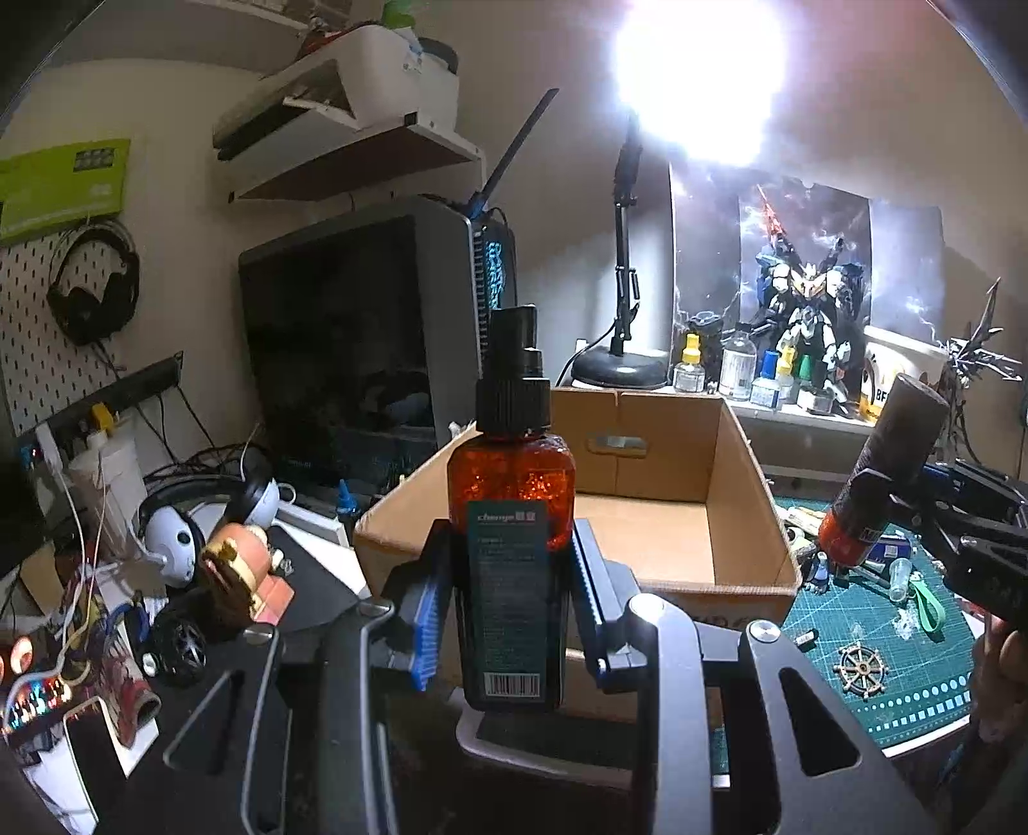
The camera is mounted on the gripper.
[request] How wide is the amber spray bottle at (x=512, y=476), so I know how far to open the claw?
[reply] 3cm wide.
[request] Along the viewing direction, how far away is the amber spray bottle at (x=512, y=476)?
[reply] Roughly 10cm.
